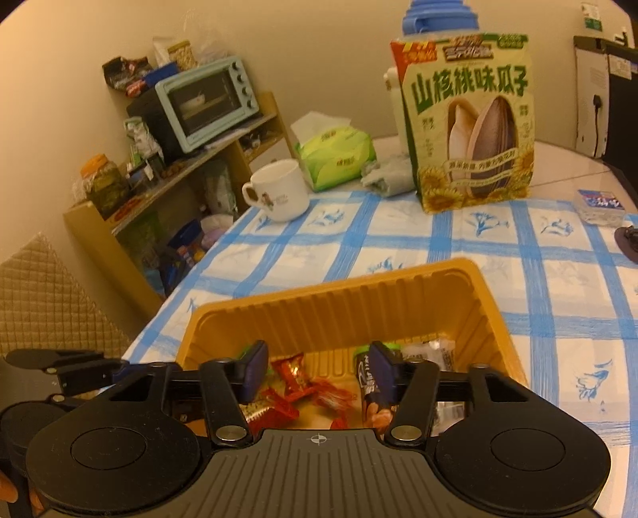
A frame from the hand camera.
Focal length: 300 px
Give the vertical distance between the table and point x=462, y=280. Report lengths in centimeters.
6.1 centimeters
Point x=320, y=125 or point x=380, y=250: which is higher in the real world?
point x=320, y=125
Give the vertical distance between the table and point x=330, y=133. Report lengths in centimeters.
9.0 centimeters
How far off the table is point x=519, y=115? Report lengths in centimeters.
13.5 centimeters
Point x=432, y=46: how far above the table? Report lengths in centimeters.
23.3 centimeters
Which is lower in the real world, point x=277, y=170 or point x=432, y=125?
point x=277, y=170
